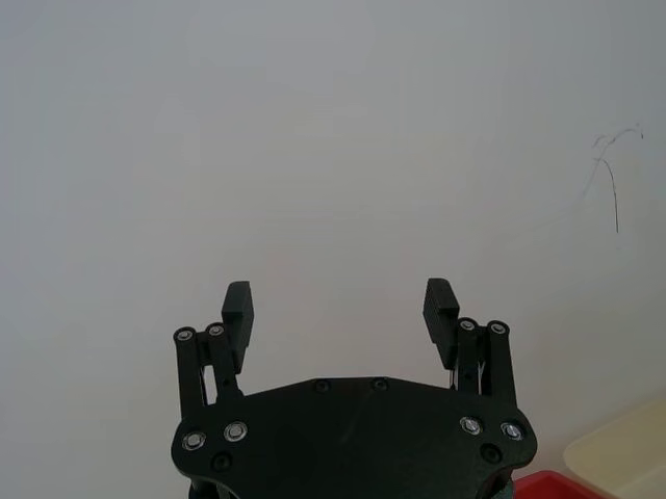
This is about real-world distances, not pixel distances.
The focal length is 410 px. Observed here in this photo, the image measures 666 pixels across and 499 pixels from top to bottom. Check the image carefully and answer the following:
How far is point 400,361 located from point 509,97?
0.367 metres

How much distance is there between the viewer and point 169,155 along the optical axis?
0.395 m

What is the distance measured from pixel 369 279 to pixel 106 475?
31.9cm

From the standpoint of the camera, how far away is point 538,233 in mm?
538

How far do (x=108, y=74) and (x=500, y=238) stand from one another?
1.533ft

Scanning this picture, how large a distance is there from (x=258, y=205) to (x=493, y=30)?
0.385 meters

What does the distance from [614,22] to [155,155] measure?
661mm

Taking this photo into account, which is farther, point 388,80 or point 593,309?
point 593,309

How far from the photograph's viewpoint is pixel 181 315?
1.312 feet

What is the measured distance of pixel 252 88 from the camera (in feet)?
1.378

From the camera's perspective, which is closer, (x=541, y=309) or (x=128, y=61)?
(x=128, y=61)

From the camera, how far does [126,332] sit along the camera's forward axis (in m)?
0.385

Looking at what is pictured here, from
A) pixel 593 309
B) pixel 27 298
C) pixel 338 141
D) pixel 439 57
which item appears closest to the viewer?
pixel 27 298

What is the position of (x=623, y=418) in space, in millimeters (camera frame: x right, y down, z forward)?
(368, 209, 515)

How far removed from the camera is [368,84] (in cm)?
46.6

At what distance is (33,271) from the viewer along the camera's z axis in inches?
14.22

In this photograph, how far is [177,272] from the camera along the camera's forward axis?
0.398 meters

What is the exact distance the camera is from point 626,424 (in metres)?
0.514

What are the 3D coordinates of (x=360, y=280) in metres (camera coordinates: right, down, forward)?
(0.030, 0.029, 0.458)

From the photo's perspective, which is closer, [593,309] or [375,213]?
[375,213]

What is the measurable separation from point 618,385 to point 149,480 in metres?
0.603

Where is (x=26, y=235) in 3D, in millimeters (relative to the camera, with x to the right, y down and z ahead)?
(-272, -17, 359)

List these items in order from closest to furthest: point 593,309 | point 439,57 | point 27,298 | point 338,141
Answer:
point 27,298 < point 338,141 < point 439,57 < point 593,309
